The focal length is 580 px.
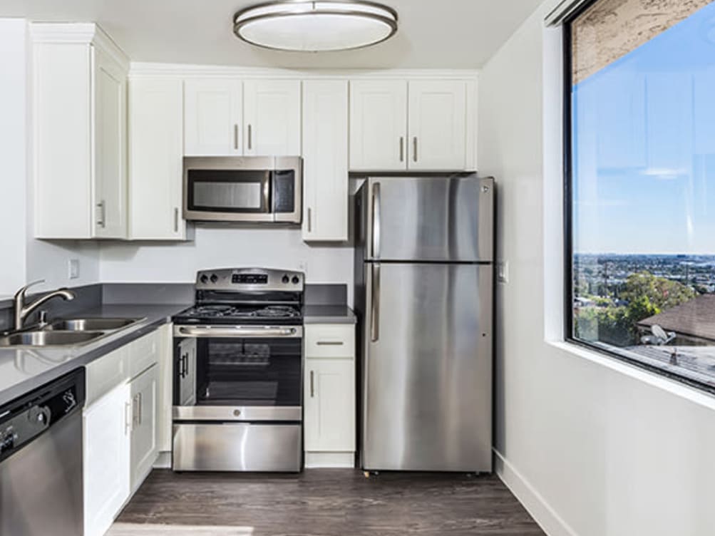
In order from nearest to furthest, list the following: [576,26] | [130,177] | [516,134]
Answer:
[576,26] → [516,134] → [130,177]

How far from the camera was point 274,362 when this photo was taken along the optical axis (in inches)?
128

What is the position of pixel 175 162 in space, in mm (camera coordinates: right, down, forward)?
(-1121, -650, 3554)

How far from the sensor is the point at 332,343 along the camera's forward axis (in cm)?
331

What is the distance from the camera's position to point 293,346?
3246mm

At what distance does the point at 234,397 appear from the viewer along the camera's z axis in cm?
324

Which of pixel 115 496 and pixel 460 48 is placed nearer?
pixel 115 496

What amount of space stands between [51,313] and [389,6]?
2352mm

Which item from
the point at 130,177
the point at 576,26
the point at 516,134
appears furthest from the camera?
the point at 130,177

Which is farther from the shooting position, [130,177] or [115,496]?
[130,177]

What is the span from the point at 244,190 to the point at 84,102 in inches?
38.6

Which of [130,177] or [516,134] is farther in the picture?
[130,177]

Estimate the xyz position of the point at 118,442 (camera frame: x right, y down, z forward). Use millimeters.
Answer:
(-1048, 768, 2536)

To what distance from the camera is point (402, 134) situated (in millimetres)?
3603

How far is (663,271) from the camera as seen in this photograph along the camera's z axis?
184 cm

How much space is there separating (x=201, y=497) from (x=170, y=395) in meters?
0.60

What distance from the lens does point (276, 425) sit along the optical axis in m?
3.24

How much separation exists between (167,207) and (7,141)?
955 millimetres

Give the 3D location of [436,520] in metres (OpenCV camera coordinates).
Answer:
(0.37, 1.18, 2.73)

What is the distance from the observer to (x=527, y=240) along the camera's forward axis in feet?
9.20

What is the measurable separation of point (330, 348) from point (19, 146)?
190cm

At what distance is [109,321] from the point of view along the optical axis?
298cm

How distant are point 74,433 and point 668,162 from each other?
7.01ft
